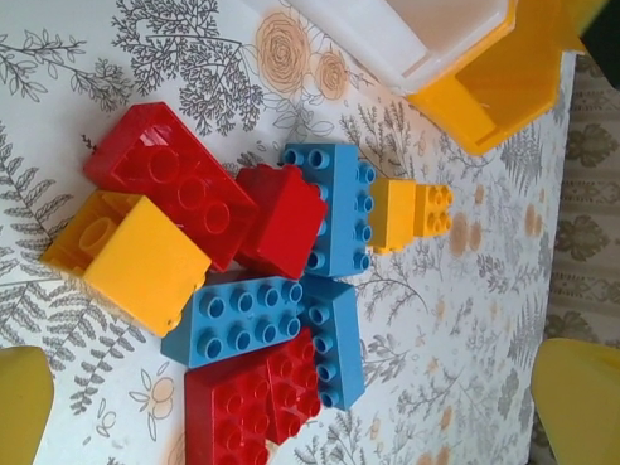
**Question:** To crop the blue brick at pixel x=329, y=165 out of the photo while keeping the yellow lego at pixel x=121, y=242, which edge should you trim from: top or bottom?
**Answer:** Top

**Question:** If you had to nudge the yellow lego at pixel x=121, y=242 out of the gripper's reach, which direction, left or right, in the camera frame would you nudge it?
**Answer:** Left

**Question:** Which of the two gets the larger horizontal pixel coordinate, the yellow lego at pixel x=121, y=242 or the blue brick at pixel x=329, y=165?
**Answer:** The blue brick

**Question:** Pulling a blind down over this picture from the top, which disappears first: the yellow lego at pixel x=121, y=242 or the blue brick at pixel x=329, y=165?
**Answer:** The blue brick

